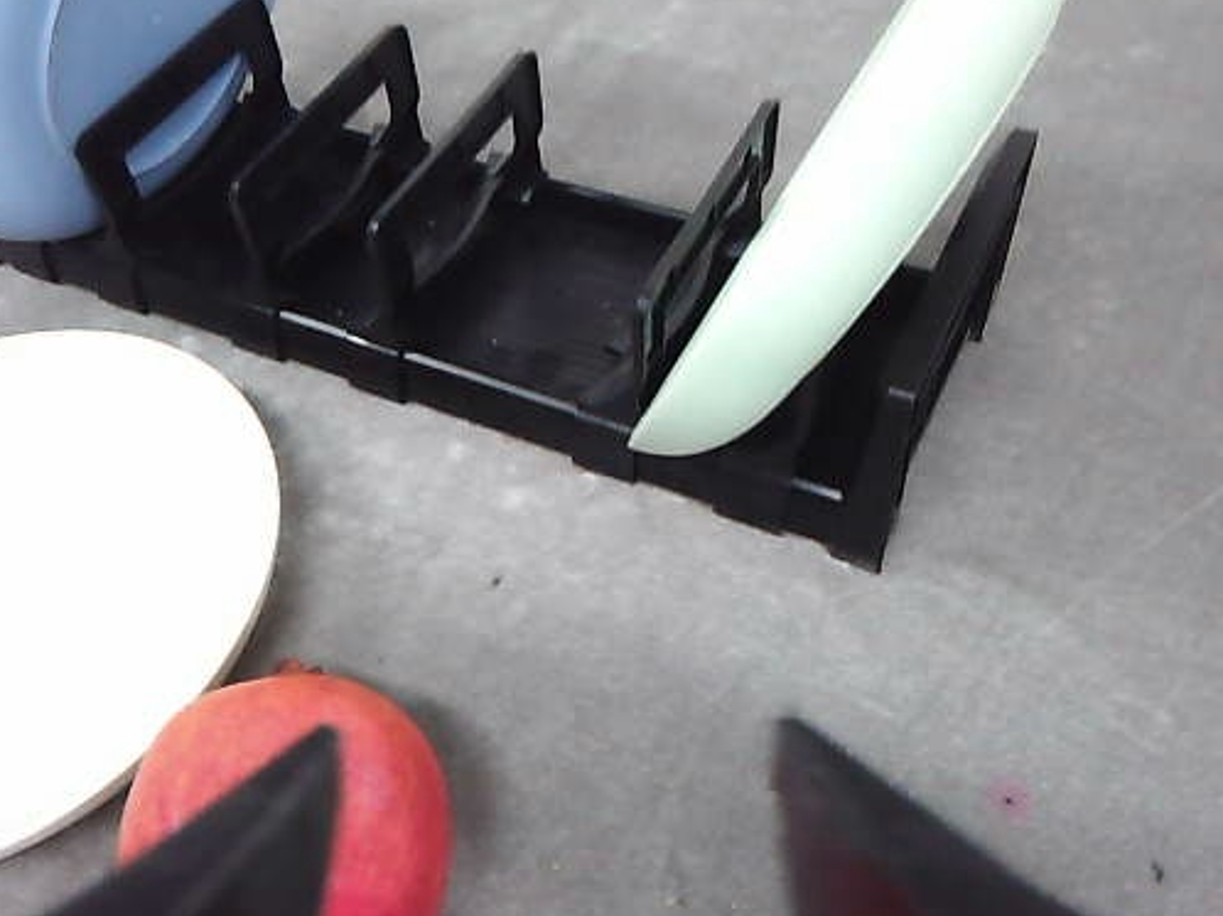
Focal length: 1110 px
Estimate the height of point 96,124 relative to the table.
8.1 cm.
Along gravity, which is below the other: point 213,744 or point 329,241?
Point 329,241.
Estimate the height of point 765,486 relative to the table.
2.0 cm.
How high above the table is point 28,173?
7.6 cm.
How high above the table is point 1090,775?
0.0 cm.
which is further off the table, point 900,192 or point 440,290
Point 900,192.
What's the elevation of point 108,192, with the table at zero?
5.6 cm.
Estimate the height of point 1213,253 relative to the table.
0.0 cm.
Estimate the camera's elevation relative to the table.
29.4 cm.
